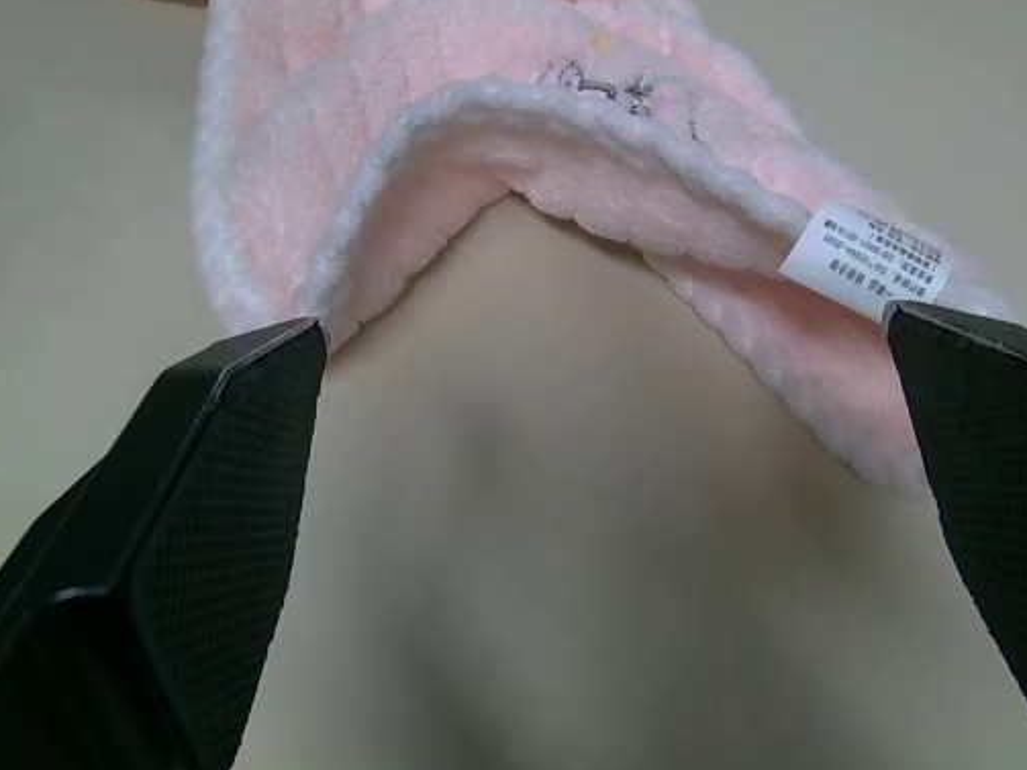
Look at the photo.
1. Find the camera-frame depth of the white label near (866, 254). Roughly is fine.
Somewhere near 6 inches.
